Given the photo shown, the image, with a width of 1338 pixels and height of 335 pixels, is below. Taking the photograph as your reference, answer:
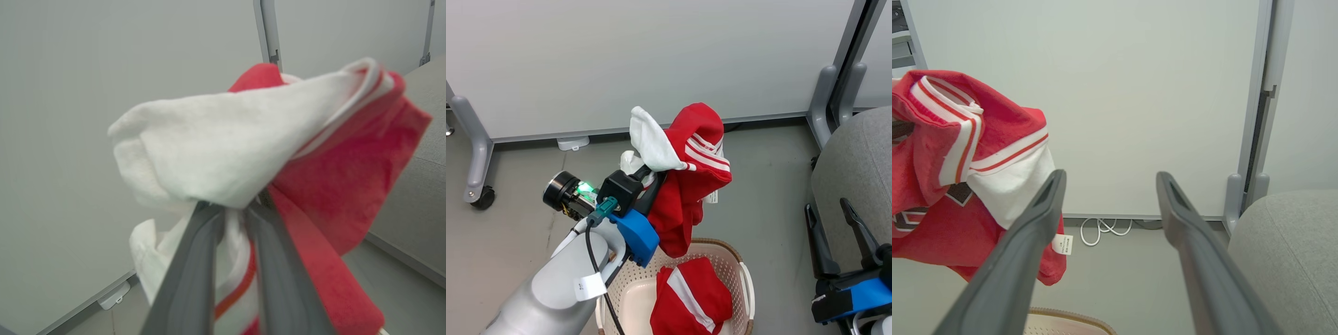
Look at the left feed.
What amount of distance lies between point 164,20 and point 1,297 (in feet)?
2.488

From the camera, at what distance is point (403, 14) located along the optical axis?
3.163ft

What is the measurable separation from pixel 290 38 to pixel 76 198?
2.534 ft

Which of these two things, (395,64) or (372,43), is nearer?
(372,43)

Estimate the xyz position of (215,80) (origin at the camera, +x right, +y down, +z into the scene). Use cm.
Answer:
(-2.2, -24.5, 63.6)

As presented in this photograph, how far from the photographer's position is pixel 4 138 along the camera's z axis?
459 millimetres

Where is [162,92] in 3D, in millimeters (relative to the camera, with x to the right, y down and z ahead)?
(-151, -187, 577)

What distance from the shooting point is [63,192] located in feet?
1.788

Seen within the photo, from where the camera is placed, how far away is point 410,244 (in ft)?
1.404

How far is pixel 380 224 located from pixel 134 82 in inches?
25.53

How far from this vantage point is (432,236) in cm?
37.6

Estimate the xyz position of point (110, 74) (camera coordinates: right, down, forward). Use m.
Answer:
(-0.248, -0.206, 0.509)

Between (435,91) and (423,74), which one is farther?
(423,74)

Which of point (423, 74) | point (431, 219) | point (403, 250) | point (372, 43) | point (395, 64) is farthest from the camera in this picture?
point (395, 64)

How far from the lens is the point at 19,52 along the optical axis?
42.5 cm

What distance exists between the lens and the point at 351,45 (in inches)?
34.06

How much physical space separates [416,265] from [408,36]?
120.0 cm

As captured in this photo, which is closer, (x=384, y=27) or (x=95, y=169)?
(x=95, y=169)

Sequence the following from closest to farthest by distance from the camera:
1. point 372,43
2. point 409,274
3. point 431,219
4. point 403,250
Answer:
point 431,219
point 403,250
point 409,274
point 372,43

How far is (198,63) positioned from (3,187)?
20.25 inches

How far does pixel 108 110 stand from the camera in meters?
0.532

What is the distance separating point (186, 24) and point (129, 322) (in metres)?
0.812

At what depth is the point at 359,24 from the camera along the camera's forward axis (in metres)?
0.843
